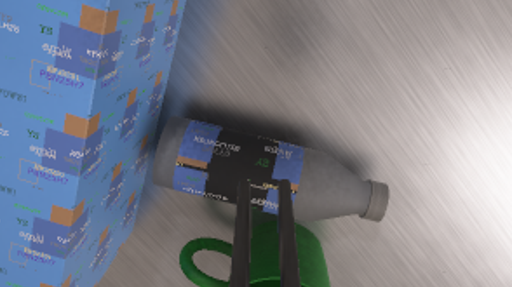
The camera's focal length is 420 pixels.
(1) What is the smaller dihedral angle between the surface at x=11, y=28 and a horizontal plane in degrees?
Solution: about 0°
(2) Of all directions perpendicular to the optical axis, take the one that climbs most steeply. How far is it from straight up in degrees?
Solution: about 68°
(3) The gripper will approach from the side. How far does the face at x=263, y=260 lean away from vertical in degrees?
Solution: about 1°
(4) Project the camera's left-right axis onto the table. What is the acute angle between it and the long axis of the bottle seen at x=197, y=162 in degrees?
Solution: about 13°
